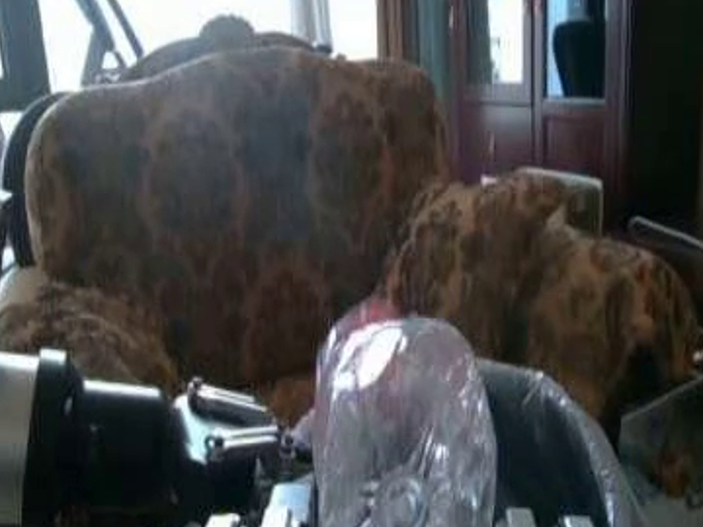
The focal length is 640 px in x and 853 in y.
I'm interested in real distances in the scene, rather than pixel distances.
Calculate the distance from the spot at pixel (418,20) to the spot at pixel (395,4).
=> 0.15 m.
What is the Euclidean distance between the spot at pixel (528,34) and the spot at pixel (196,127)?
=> 1.68 m.
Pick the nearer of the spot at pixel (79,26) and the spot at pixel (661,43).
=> The spot at pixel (661,43).
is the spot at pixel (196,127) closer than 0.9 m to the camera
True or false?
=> False.
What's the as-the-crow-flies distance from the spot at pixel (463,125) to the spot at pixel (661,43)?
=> 0.97 m.
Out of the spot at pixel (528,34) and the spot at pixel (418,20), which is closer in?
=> The spot at pixel (528,34).
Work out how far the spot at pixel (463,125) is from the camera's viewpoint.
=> 3.04 m.
